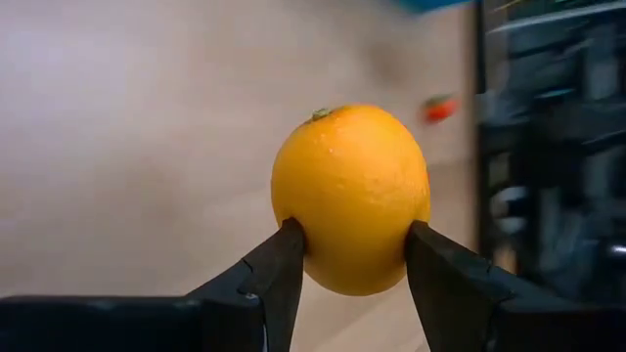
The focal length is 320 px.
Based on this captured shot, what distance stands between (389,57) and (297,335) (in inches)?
11.17

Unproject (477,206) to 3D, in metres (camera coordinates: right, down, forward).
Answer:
(0.282, 0.048, 0.549)

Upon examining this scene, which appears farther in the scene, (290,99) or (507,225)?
(507,225)

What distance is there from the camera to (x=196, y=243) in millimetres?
192

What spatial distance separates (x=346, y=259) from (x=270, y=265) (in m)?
0.03

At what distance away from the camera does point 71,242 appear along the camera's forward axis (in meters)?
0.15

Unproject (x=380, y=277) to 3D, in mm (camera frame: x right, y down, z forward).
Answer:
(20, 29, 95)

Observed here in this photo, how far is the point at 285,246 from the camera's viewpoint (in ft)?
0.27

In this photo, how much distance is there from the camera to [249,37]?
21.1cm

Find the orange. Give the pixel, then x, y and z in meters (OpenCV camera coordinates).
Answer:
(350,198), at (0.010, 0.005, 0.087)

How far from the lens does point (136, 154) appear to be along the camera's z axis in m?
0.17

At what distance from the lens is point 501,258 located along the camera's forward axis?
0.57 m

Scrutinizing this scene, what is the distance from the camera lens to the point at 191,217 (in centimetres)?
18.9

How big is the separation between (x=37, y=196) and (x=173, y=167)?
61 mm

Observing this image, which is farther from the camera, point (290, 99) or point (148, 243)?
point (290, 99)

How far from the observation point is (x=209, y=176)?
0.644 ft

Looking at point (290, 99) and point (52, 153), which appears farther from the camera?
point (290, 99)

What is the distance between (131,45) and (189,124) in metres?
0.05
